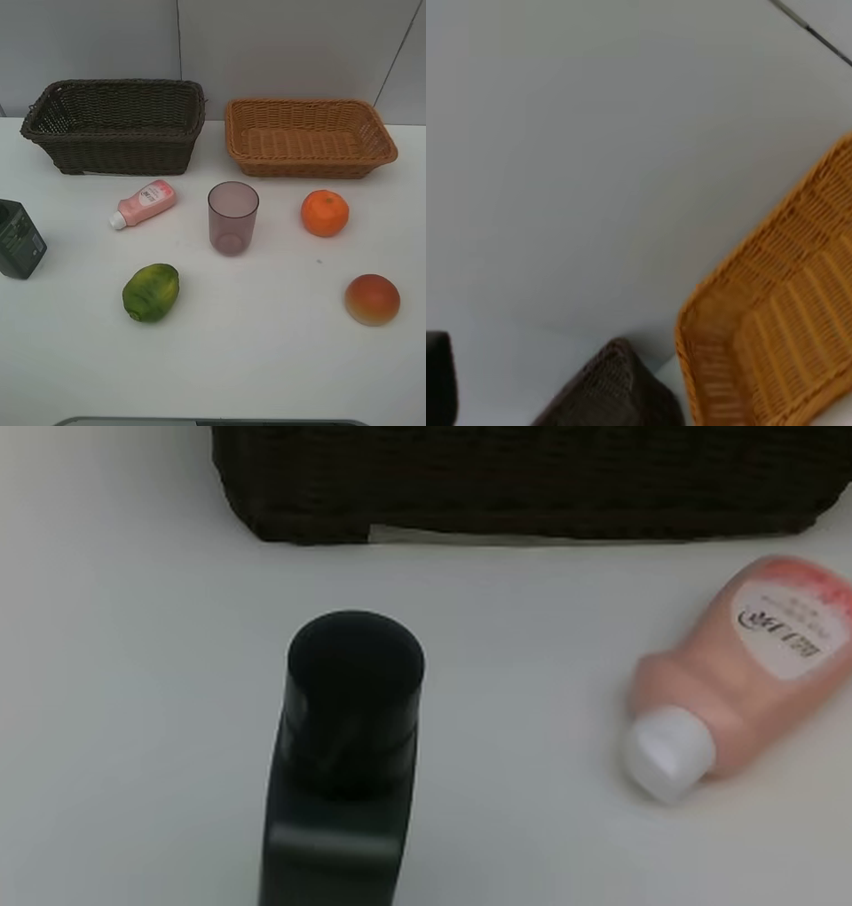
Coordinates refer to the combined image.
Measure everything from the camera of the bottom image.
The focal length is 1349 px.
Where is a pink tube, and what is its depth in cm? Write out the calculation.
Position in the image: (754, 669)
Opposite edges: (694, 627), (789, 734)
Span in pixels = √((789 - 694)² + (734 - 627)²) = 143 px
True span ≈ 4.9 cm
Distance from the camera = focal length · true span / span in pixels = 1349 · 4.9 / 143 = 46.2 cm
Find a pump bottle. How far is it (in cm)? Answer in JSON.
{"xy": [338, 840], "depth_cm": 31.6}
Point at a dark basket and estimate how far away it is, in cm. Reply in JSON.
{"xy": [534, 435], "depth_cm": 48.3}
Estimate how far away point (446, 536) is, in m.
0.54
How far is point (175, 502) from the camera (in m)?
0.54
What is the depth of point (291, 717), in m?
0.31
